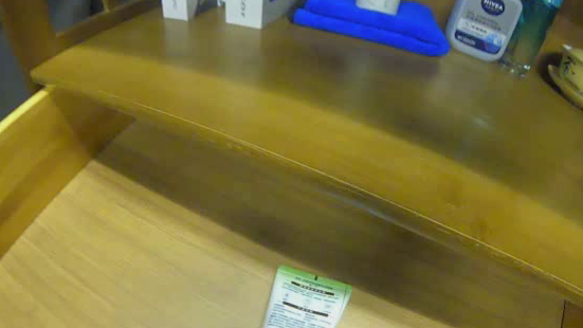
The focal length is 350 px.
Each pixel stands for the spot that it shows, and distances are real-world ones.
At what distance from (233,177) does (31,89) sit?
0.20 m

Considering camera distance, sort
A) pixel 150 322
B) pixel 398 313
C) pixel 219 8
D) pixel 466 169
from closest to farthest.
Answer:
1. pixel 466 169
2. pixel 150 322
3. pixel 398 313
4. pixel 219 8

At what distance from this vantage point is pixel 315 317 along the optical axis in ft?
0.66

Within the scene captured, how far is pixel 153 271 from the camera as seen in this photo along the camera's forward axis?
22.7 cm

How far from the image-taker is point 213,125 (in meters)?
0.18

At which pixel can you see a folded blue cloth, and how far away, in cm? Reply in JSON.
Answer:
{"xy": [369, 19], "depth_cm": 27.1}

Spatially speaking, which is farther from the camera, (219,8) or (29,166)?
(219,8)

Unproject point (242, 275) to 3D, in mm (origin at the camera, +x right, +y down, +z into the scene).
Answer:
(-34, 91, 233)

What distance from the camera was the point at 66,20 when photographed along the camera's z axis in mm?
577

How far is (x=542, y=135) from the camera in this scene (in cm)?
21.8

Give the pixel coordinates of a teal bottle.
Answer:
(535,19)

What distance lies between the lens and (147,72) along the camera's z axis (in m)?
0.21

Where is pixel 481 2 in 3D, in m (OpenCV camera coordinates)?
(0.178, -0.179, 0.252)

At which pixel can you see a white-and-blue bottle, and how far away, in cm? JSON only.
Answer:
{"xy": [486, 15], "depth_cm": 25.9}

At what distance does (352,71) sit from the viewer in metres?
0.23

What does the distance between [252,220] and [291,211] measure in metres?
0.03

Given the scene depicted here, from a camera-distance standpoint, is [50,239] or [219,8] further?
[219,8]

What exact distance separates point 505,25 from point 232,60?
0.843 feet

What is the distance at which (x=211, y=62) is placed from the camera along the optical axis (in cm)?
22.5

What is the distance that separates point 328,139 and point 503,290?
0.722 feet
